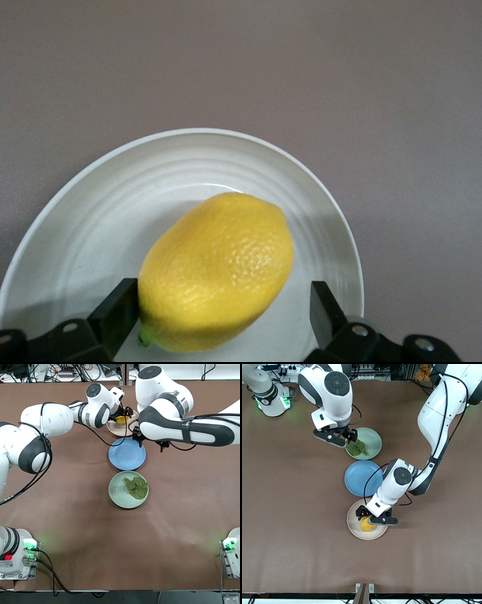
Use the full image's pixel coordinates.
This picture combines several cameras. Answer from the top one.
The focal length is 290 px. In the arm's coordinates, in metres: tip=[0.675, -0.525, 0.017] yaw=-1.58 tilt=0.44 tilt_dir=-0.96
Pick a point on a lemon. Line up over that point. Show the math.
Lemon: pixel (218, 271)
Spot straight below the gripper: (225, 294)
Error right in the image ≈ -0.017 m
Error up in the image ≈ 0.019 m
Image right, in the arm's axes = (cos(yaw), sin(yaw)) = (cos(-1.58), sin(-1.58)) = (-0.009, -1.000)
Image up, in the arm's axes = (-sin(yaw), cos(yaw)) = (1.000, -0.009)
Move = error right × image right + error up × image up = -0.017 × (-0.009, -1.000) + 0.019 × (1.000, -0.009) = (0.019, 0.017) m
New position = tip + move = (0.675, -0.525) + (0.019, 0.017) = (0.694, -0.508) m
Length of the move = √(0.019² + 0.017²) = 0.025 m
Lined up already (within 0.02 m)? 0.025 ≥ 0.02, so no
